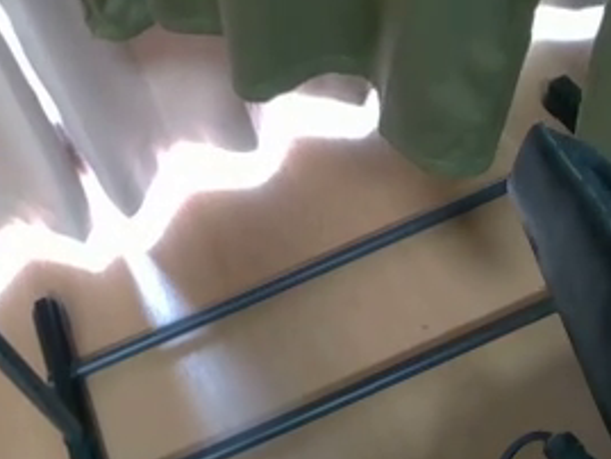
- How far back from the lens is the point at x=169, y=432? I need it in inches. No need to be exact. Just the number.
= 32
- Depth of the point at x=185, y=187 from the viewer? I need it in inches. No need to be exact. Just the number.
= 39
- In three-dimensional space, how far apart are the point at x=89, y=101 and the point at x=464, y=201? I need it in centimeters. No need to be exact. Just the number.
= 47
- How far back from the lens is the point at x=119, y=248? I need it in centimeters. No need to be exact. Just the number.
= 94
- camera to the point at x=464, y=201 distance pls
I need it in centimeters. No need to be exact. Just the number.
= 94
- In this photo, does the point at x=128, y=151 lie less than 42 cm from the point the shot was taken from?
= No.
